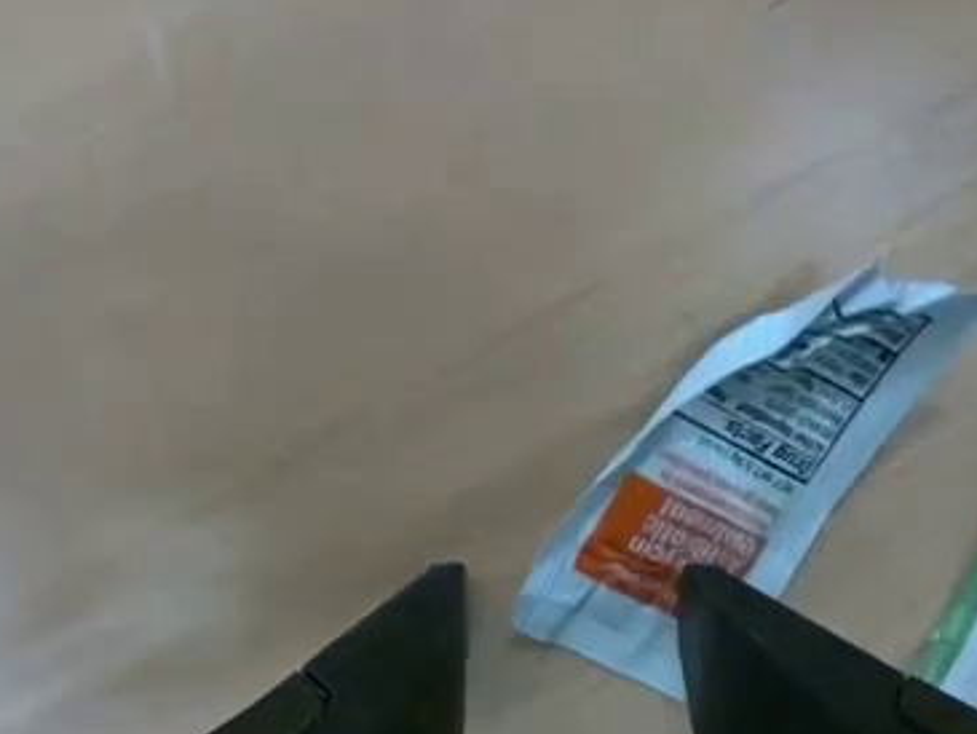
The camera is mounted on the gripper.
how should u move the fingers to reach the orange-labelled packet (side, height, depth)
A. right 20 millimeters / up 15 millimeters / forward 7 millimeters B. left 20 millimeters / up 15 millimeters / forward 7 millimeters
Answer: A. right 20 millimeters / up 15 millimeters / forward 7 millimeters
